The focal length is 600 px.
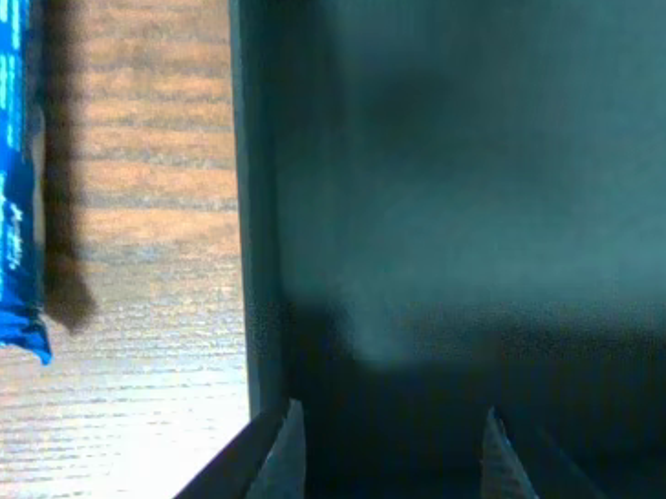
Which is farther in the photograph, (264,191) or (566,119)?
(566,119)

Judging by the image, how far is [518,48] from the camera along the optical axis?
0.690 feet

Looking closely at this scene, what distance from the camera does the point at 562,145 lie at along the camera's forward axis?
0.21 m

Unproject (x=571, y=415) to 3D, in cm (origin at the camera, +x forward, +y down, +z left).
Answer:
(20.7, 5.9, -8.5)

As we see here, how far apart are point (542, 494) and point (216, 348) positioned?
0.529ft

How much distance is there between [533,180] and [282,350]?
4.21 inches

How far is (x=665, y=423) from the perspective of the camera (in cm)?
20.6

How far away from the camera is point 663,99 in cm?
20.9

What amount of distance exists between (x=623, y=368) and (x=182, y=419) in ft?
0.51

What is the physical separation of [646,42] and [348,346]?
157mm

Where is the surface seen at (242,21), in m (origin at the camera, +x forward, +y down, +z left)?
(0.144, -0.055, 0.022)

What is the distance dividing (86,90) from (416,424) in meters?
0.17

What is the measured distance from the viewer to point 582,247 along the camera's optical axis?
209 millimetres

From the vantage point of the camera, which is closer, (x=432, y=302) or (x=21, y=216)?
(x=21, y=216)

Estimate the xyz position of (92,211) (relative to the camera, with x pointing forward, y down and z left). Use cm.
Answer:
(21.4, -1.4, 8.3)

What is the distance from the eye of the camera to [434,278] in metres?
0.21

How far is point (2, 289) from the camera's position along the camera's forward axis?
17.9cm

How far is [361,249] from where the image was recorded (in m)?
0.21

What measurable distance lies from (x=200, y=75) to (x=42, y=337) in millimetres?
100

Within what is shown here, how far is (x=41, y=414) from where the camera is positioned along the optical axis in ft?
0.70
